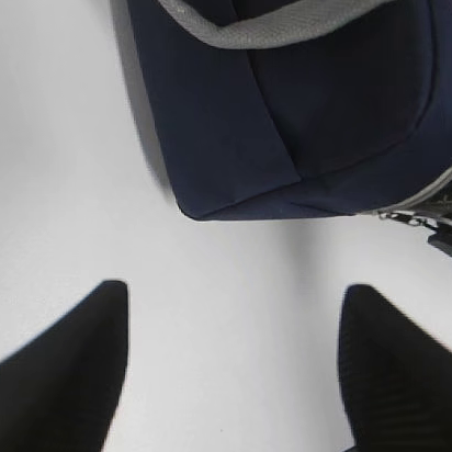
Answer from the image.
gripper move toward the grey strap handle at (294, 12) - Right: 2.2 cm / up: 6.2 cm / forward: 11.7 cm
